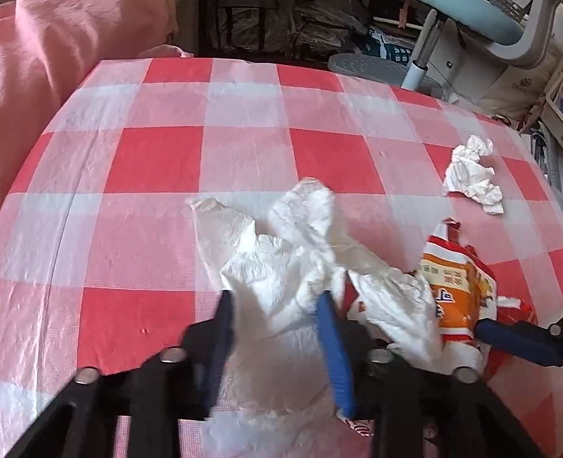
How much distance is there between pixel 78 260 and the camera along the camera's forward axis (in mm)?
119

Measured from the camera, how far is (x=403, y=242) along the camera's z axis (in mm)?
158

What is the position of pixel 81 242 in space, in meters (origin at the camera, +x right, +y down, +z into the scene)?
(-0.101, 0.007, 0.124)

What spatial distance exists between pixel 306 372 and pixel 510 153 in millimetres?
307

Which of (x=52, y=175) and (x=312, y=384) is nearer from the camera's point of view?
(x=312, y=384)

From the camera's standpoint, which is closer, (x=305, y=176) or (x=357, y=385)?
(x=357, y=385)

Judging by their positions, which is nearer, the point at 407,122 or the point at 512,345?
the point at 512,345

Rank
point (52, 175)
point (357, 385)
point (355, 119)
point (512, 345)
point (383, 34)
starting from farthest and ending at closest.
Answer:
point (383, 34) → point (355, 119) → point (52, 175) → point (512, 345) → point (357, 385)

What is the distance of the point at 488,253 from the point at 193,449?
0.21 meters

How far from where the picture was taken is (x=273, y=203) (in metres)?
0.16

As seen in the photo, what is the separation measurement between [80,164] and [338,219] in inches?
6.16

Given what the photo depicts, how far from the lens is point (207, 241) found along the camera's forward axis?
13.8 cm

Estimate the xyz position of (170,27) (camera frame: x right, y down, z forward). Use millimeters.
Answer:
(-187, -344, 389)

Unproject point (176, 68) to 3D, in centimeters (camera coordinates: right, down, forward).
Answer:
(-8.8, -13.6, 21.1)

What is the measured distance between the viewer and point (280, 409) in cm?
10.3

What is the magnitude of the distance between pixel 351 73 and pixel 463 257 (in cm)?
75.5

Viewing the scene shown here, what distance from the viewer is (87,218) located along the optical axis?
131 millimetres

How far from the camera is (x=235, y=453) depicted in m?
0.09

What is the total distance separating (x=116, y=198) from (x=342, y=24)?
1278 mm

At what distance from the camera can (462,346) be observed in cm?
11.2

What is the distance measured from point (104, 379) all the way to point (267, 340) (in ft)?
0.22

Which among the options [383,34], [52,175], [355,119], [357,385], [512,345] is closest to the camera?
[357,385]

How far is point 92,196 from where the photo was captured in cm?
13.8
